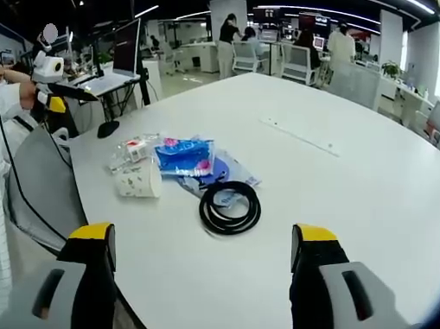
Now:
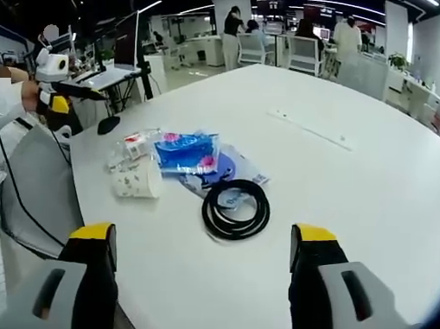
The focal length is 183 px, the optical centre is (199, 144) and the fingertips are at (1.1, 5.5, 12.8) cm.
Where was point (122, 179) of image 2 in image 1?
[125, 180]
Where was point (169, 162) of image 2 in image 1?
[169, 165]
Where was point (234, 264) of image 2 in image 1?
[230, 260]
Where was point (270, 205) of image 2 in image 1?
[261, 204]
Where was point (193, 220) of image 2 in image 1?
[191, 218]
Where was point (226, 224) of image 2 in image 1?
[222, 220]
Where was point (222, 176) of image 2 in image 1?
[217, 178]
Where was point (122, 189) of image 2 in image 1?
[125, 189]
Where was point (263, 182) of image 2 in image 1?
[254, 184]
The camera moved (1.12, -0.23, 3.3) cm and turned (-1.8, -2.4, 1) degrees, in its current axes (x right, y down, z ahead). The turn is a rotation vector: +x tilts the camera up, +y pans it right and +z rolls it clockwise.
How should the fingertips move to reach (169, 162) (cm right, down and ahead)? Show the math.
Match in image 1: (169, 165)
Lens distortion: small
Without the rotation = (169, 165) rotated by (1.8, 2.4, -1) degrees = (177, 160)
Parallax in x = 177 - 169 = 8 px, too small to triangulate
Depth ~ 37.8 cm
Right of the camera = (x - centre x) * depth / focal length = (169 - 199) * 37.8 / 183 = -6.2 cm
Down from the camera = (y - centre y) * depth / focal length = (162 - 144) * 37.8 / 183 = 3.7 cm
Offset = (right, down, depth) - fingertips = (-6.2, 3.7, 37.8) - (1.1, 5.5, 12.8) = (-7.3, -1.8, 25.0) cm
Would closing now pinch that exact spot? no
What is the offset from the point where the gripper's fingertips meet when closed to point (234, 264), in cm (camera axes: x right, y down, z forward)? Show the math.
Match in image 1: (230, 260)
Lens distortion: too large to triangulate
Depth ~ 21.4 cm
Right of the camera ~ 4.9 cm
Down from the camera ~ 16.9 cm
Offset = (right, down, depth) - fingertips = (4.9, 16.9, 21.4) - (1.1, 5.5, 12.8) = (3.8, 11.4, 8.6) cm
Would closing now pinch that exact spot? no
